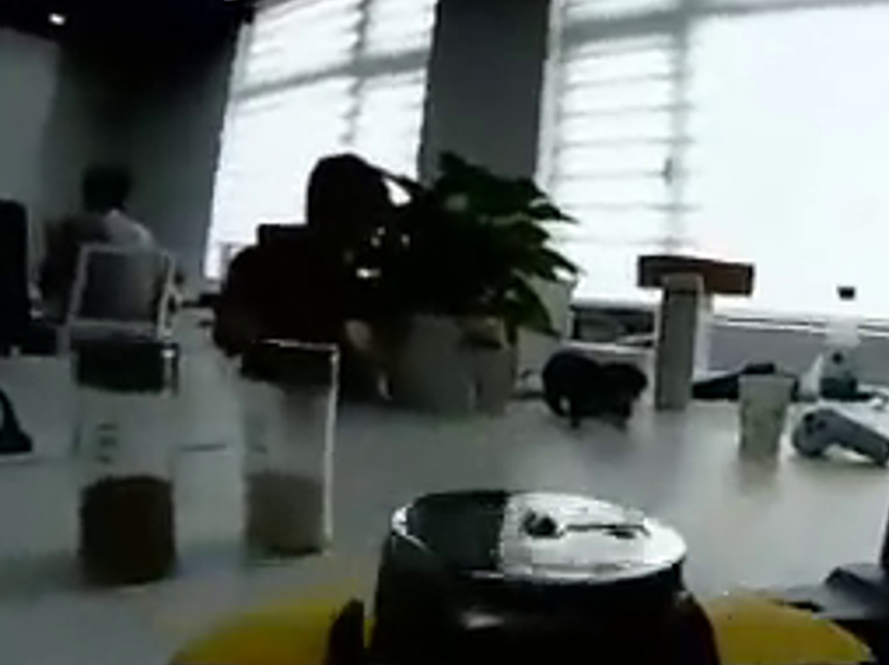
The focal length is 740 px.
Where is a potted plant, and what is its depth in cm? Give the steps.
Pixel: (470, 257)
Endpoints: (374, 267), (552, 306)
Size in the image = sqrt((552 - 374)**2 + (306 - 267)**2) = 182 px
Actual size ~ 27.7 cm
Depth = focal length * actual size / size in the image = 740 * 27.7 / 182 = 112.6 cm
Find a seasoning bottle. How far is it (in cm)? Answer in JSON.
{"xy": [288, 379], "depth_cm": 38.8}
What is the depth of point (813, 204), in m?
2.341
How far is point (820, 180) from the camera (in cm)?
233.1
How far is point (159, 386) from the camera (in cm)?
32.0
